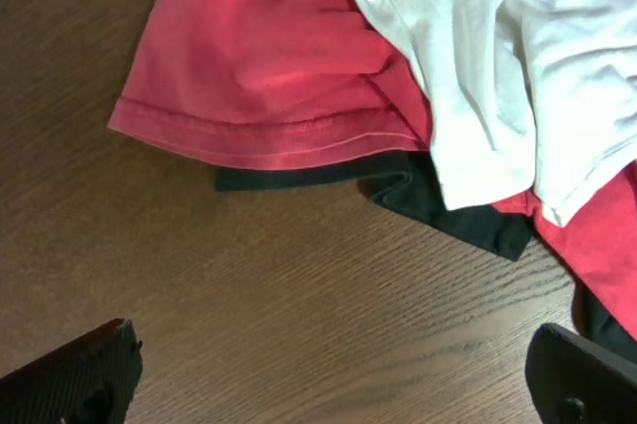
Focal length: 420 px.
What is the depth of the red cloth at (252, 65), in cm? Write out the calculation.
Actual size ≈ 12.9 cm
Edges: (133, 65), (406, 65)
Size in pixels = 406 - 133 = 273 px
Depth = focal length * actual size / size in pixels = 420 * 12.9 / 273 = 19.8 cm
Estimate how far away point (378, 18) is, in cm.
18.2
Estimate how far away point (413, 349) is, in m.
0.211
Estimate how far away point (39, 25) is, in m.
0.202
